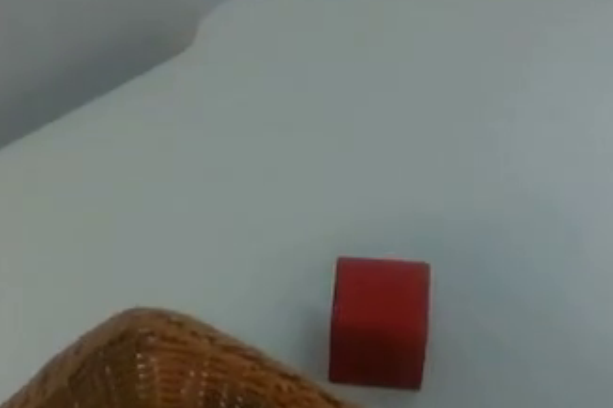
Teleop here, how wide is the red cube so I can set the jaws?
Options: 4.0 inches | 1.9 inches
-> 1.9 inches
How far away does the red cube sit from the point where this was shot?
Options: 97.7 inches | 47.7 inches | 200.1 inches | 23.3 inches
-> 23.3 inches
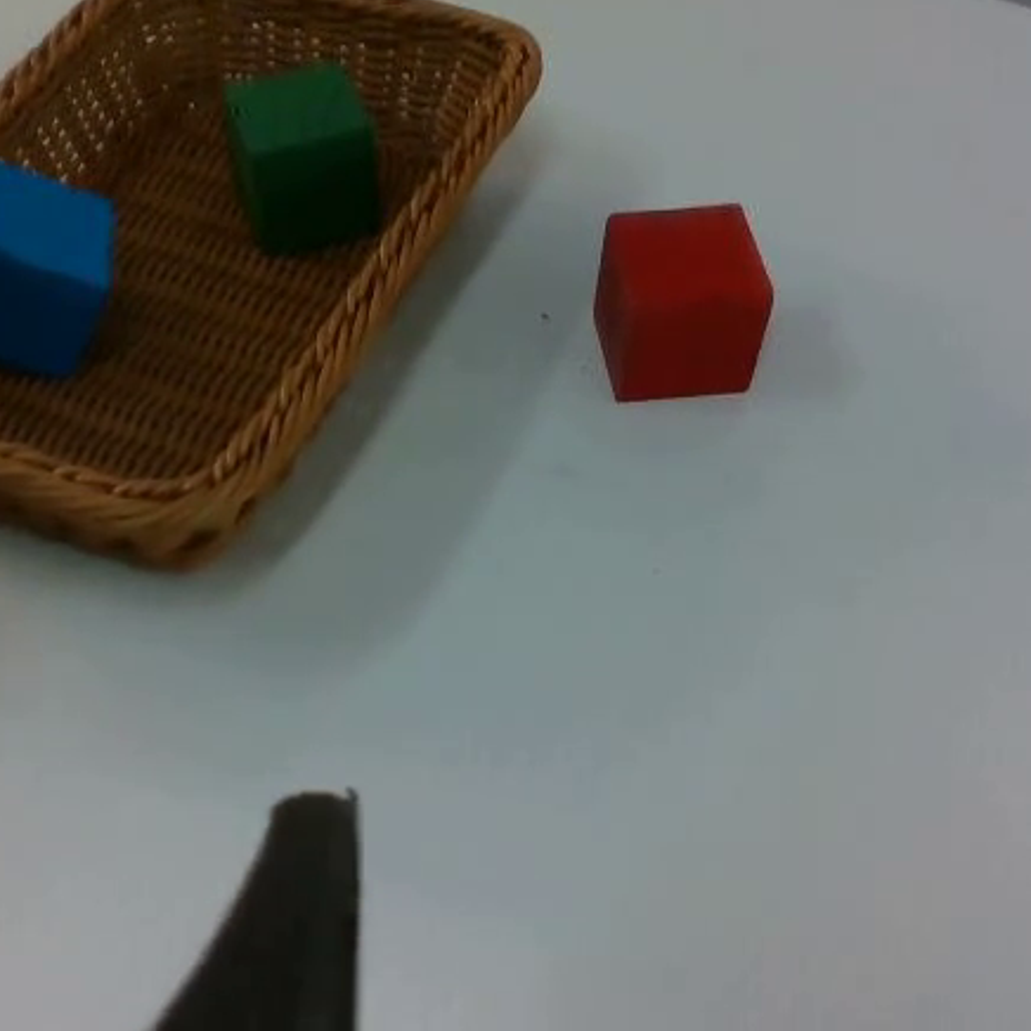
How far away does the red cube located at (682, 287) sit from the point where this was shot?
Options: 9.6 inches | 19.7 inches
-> 19.7 inches
